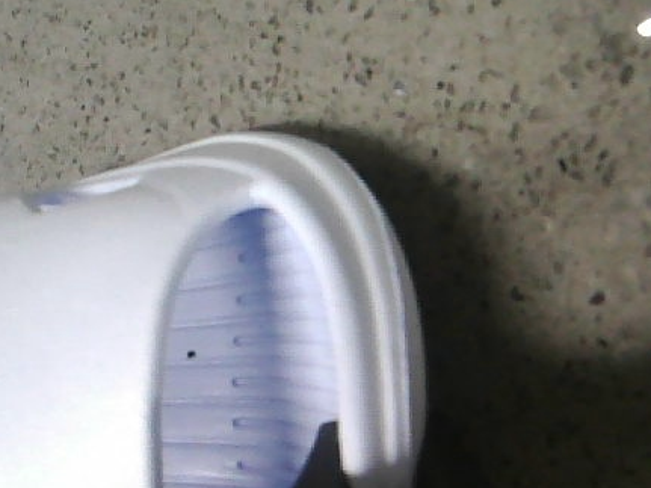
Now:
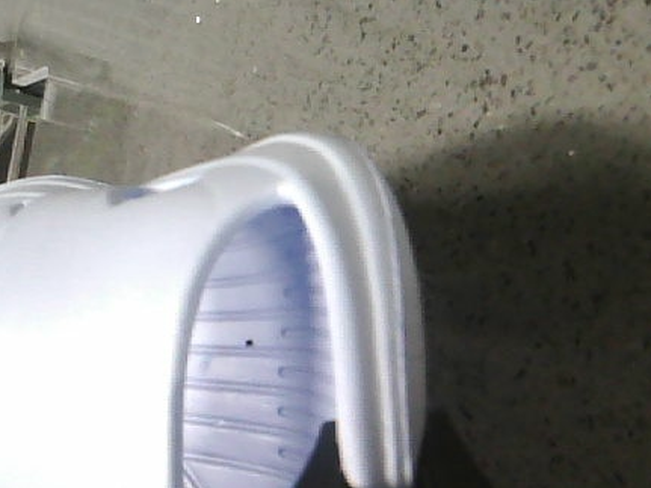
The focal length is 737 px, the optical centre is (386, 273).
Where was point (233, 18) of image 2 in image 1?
out of view
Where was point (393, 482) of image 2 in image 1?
moved
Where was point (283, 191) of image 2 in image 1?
moved
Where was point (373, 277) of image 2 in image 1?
moved
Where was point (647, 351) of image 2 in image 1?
[49, 58]
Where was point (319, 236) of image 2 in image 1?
moved
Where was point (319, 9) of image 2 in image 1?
out of view
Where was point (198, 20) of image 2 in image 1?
out of view
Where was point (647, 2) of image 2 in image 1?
out of view
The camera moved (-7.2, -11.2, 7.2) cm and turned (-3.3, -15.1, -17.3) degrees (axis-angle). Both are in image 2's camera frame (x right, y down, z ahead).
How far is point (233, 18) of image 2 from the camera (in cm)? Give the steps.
Match in image 1: out of view, so can't triangulate
Estimated depth ~ 38.9 cm
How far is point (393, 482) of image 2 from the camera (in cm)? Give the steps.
Match in image 1: it moved, so can't triangulate
Estimated depth ~ 9.1 cm
